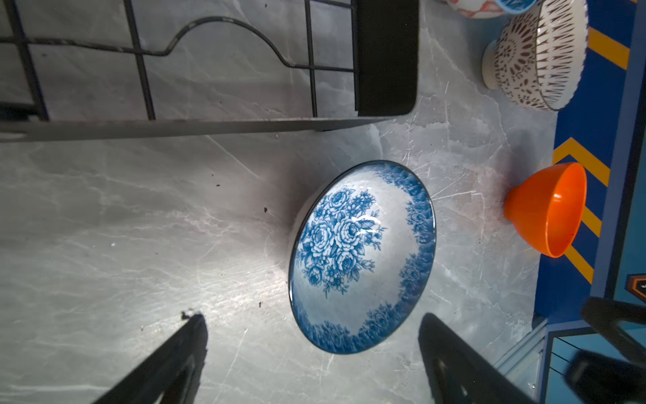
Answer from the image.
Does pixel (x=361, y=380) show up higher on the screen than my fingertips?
No.
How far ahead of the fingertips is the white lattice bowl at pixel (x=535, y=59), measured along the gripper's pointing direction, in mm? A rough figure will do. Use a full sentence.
Ignoring sideways offset, the white lattice bowl at pixel (x=535, y=59) is ahead of the fingertips along the approach axis by 159 millimeters.
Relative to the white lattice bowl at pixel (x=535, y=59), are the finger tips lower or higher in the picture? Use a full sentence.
In the picture, the finger tips appear lower than the white lattice bowl at pixel (x=535, y=59).
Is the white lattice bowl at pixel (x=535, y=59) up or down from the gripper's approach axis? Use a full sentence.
For pointing at the white lattice bowl at pixel (x=535, y=59), the required vertical shift in gripper coordinates is up.
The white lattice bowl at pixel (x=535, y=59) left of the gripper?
No.
